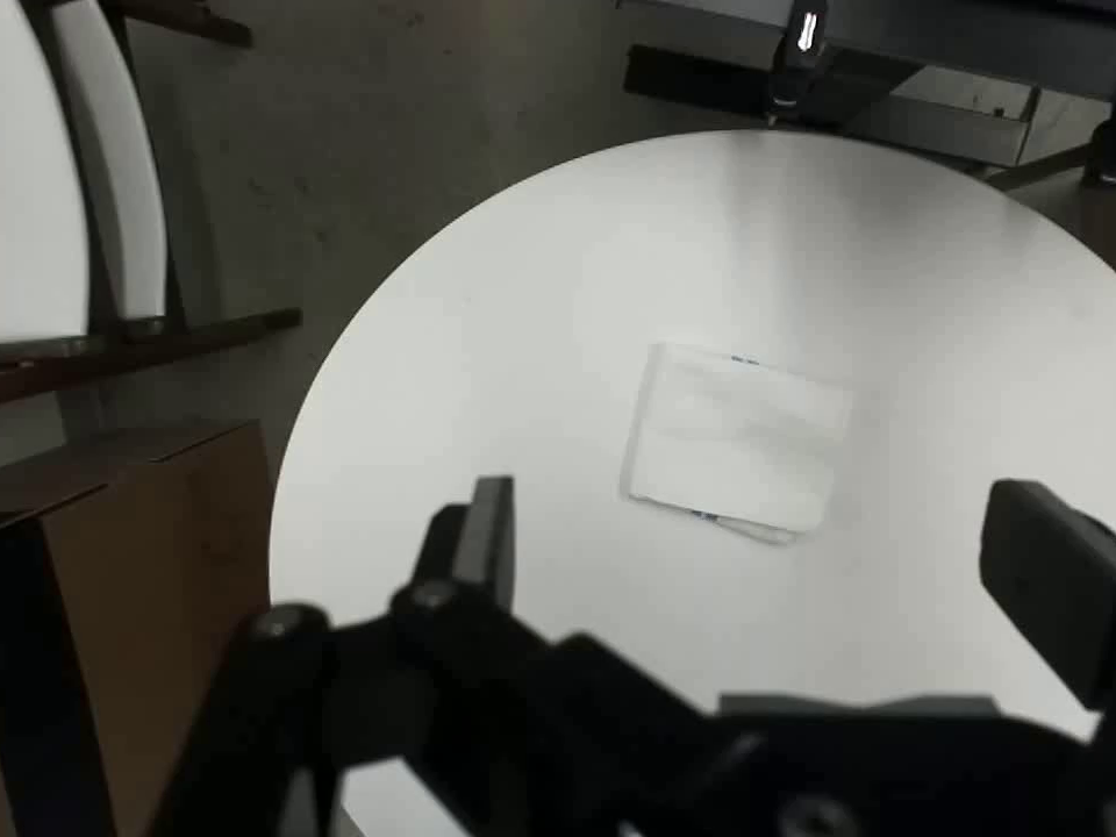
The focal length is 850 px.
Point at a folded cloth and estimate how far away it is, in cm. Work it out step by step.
Position in the image: (739, 442)
Opposite edges: (634, 417), (835, 468)
Span in pixels = √((835 - 634)² + (468 - 417)²) = 207 px
Physical span ≈ 17.8 cm
Depth = focal length · physical span / span in pixels = 850 · 17.8 / 207 = 73.1 cm
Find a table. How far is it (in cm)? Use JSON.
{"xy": [491, 349], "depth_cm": 77.0}
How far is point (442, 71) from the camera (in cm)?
157.1
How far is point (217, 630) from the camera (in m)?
1.441
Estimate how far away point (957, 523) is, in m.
0.733
